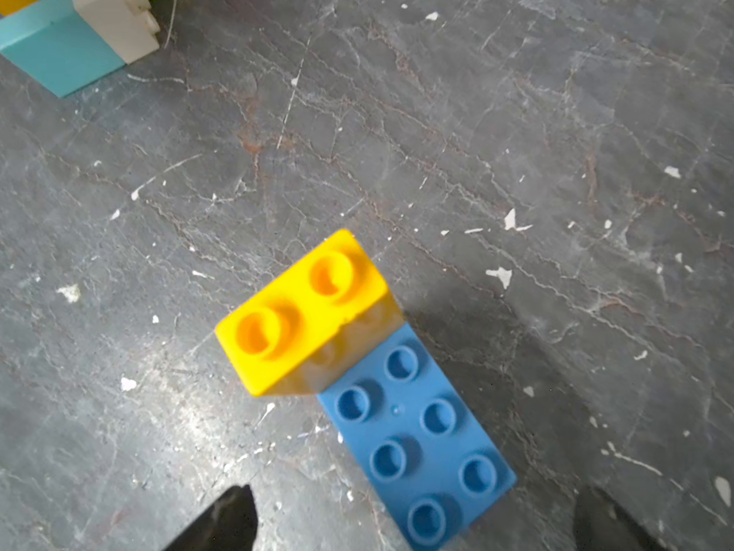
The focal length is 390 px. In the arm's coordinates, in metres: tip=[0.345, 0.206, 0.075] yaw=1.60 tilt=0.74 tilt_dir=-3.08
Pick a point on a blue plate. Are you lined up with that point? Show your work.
Blue plate: pixel (420, 444)
Spot straight below the gripper: (422, 501)
Error right in the image ≈ -0.001 m
Error up in the image ≈ 0.012 m
Image right, in the arm's axes = (cos(yaw), sin(yaw)) = (cos(1.60), sin(1.60)) = (-0.029, 1.000)
Image up, in the arm's axes = (-sin(yaw), cos(yaw)) = (-1.000, -0.029)
Move = error right * image right + error up * image up = -0.001 * (-0.029, 1.000) + 0.012 * (-1.000, -0.029) = (-0.012, -0.001) m
Goal = tip + move = (0.345, 0.206) + (-0.012, -0.001) = (0.333, 0.205) m
Distance to move = sqrt((-0.012)^2 + (-0.001)^2) = 0.012 m
Lined up (within 0.02 m)? 0.012 < 0.02, so yes
